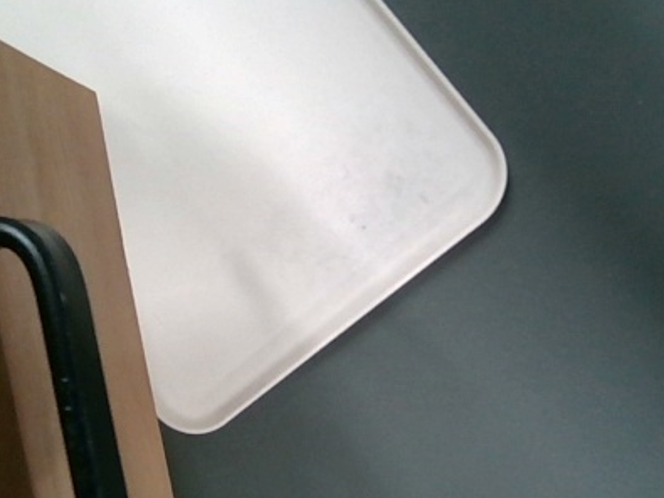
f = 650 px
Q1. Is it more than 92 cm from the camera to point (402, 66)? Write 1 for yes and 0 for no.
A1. 0

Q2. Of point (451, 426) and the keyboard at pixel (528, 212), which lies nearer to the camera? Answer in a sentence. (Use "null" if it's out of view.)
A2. null

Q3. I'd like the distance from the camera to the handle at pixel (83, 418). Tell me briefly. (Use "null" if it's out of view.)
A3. 14 cm or so.

